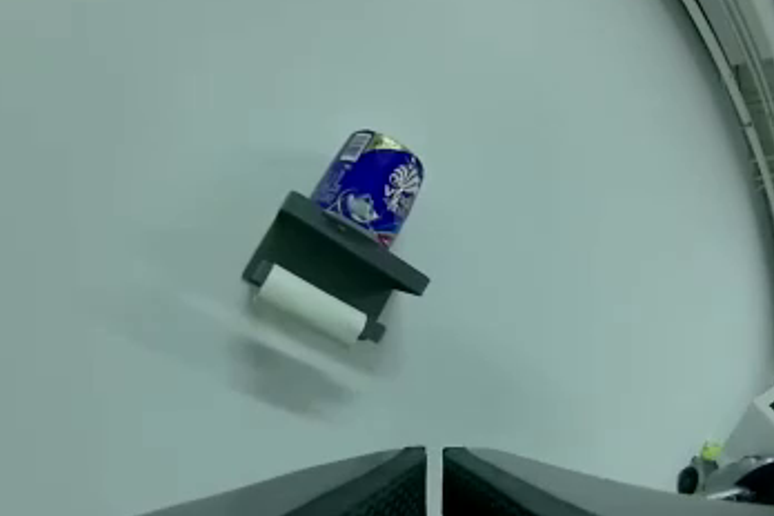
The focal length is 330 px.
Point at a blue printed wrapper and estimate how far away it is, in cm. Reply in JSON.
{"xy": [370, 185], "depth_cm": 30.9}
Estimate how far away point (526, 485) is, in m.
0.080
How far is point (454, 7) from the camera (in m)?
0.451
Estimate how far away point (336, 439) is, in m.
0.408
